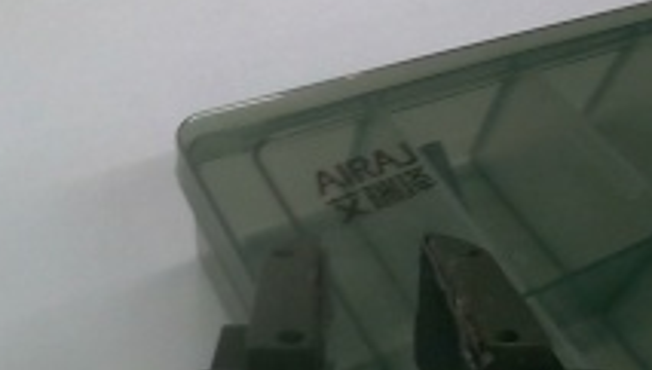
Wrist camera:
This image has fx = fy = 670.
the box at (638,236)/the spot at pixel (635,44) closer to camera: box at (638,236)
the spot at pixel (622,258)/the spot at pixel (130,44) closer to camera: spot at pixel (622,258)
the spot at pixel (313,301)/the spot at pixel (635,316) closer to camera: spot at pixel (313,301)
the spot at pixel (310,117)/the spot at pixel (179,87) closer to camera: spot at pixel (310,117)
